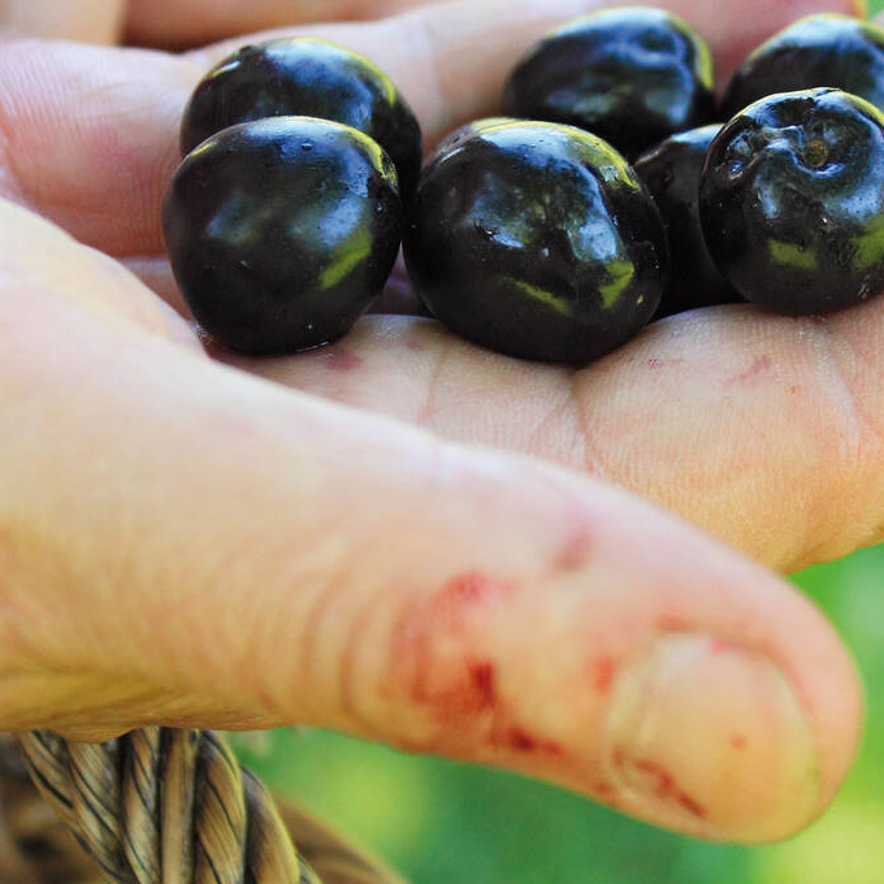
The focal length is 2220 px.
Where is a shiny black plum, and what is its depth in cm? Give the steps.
Position in the image: (537, 243)
Opposite edges: (419, 190), (659, 297)
Apparent size = sqrt((659 - 419)**2 + (297 - 190)**2) = 263 px
Physical size ~ 2.4 cm
Depth = focal length * physical size / apparent size = 2220 * 2.4 / 263 = 20.3 cm
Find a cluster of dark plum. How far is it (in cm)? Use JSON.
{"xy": [551, 189], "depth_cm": 20.5}
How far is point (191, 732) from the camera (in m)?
0.188
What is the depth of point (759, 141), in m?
0.210
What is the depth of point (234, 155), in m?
0.202
